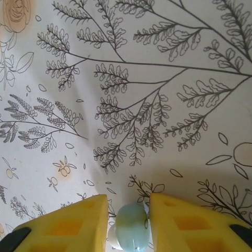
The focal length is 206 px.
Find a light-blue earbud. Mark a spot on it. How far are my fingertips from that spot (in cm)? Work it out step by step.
Where the fingertips would meet: at (129, 204), depth ~ 9.3 cm
Light-blue earbud: at (132, 231), depth ~ 9.1 cm
Ahead = object depth - fingertip depth = 9.1 - 9.3 = -0.2 cm
Right of the fingertips ~ 0.1 cm
Down from the fingertips ~ 1.2 cm
Straight-line distance = sqrt(ahead**2 + right**2 + down**2) = sqrt((-0.2)**2 + 0.1**2 + 1.2**2) = 1.2 cm
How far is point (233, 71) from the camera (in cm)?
6.7
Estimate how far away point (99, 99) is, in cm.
9.8
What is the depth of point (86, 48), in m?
0.10
